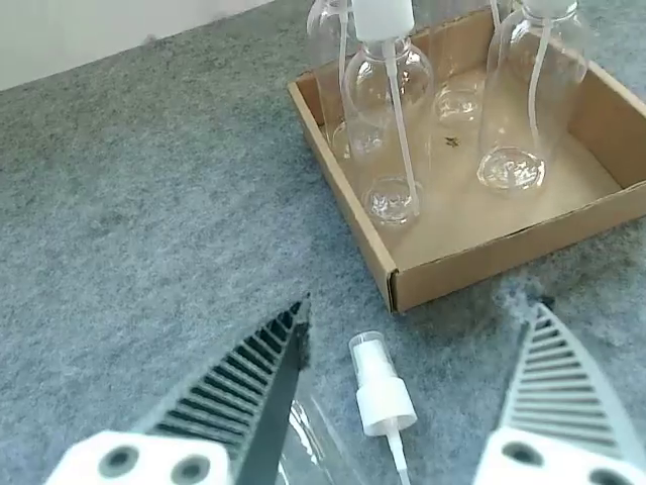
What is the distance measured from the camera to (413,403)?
7.91 inches

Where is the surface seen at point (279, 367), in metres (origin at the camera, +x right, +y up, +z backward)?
(-0.010, -0.028, -0.103)

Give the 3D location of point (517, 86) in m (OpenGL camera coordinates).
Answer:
(0.091, 0.071, -0.212)

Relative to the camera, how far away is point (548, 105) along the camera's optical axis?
0.215 meters

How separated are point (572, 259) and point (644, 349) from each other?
50mm

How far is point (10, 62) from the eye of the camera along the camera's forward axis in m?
0.381

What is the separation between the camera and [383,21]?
0.166 meters

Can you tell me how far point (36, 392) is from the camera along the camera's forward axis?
23.3 cm

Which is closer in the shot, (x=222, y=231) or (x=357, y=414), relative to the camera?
(x=357, y=414)

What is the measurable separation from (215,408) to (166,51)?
374mm

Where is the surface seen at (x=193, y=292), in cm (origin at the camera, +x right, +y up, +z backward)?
(-7.1, -2.9, -25.1)

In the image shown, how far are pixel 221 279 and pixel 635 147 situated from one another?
22.3 cm

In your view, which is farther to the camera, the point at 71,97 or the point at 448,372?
the point at 71,97

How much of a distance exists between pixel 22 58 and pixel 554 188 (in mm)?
419

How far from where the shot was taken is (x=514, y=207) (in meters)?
0.245

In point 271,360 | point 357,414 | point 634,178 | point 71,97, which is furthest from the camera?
point 71,97

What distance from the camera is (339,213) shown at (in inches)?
10.42

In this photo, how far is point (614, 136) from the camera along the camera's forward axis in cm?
23.7

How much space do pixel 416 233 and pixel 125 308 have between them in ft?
0.539

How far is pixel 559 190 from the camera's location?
246mm

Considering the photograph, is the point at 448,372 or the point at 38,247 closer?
the point at 448,372

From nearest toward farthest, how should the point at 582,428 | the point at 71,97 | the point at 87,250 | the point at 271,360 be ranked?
the point at 582,428
the point at 271,360
the point at 87,250
the point at 71,97
